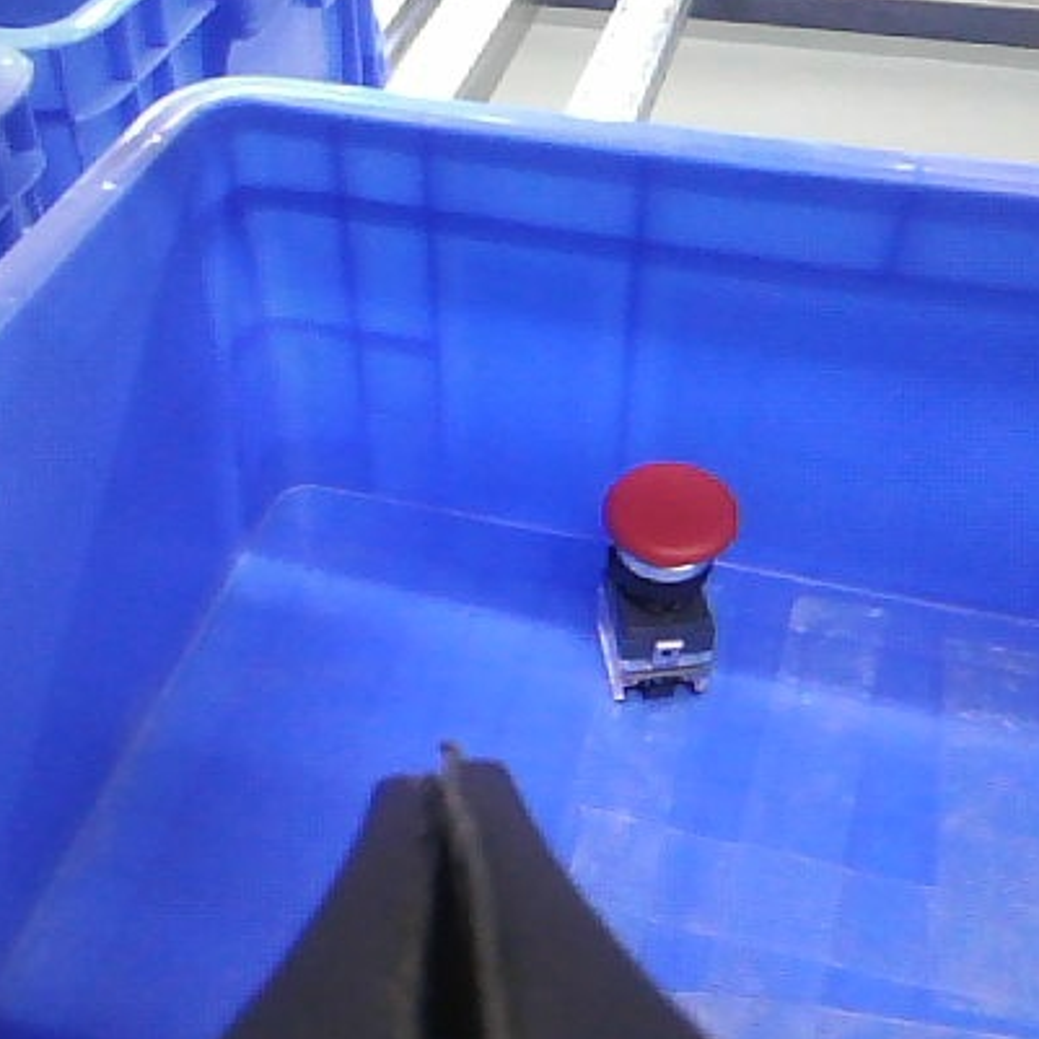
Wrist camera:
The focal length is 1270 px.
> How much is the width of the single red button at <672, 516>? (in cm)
Maybe 3.7 cm.
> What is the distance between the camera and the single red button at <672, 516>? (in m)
0.350 m from the camera.
